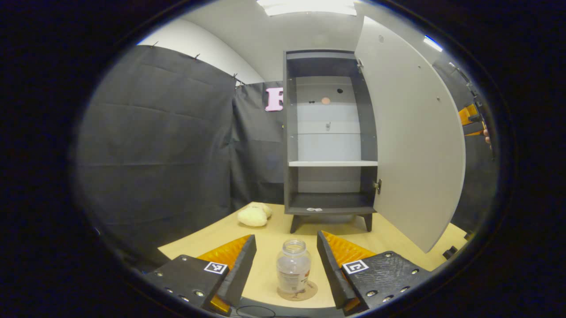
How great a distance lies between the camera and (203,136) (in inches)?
41.54

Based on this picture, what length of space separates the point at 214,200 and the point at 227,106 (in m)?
1.072

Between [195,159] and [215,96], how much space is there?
73.5 centimetres

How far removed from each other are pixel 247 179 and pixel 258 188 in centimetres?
13.0

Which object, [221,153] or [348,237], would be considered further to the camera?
[221,153]

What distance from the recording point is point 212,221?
1011 millimetres

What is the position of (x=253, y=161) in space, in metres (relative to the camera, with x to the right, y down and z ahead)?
(-0.270, 0.007, 1.275)

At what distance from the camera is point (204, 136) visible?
1.058 m

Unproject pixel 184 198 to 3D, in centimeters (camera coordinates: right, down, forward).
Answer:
(-74.5, 32.3, 84.2)

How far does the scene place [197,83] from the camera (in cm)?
94.7

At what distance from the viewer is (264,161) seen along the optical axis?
4.152 ft

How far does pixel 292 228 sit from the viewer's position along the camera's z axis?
0.607m

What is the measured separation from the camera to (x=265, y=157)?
126.7 centimetres

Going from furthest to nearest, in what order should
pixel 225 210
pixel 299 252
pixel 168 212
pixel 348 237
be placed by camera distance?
1. pixel 225 210
2. pixel 168 212
3. pixel 348 237
4. pixel 299 252

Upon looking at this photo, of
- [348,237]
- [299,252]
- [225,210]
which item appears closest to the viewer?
[299,252]

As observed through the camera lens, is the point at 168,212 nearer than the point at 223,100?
Yes

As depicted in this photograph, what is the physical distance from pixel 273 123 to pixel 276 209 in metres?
0.877

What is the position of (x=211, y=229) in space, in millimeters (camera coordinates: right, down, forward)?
(-393, 427, 623)

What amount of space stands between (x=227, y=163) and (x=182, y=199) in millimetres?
581

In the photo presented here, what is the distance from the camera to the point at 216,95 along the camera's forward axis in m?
1.176

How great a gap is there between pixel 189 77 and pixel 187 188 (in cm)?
110.0

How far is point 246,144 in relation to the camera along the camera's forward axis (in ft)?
4.229

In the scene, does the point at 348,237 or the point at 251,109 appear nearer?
the point at 348,237
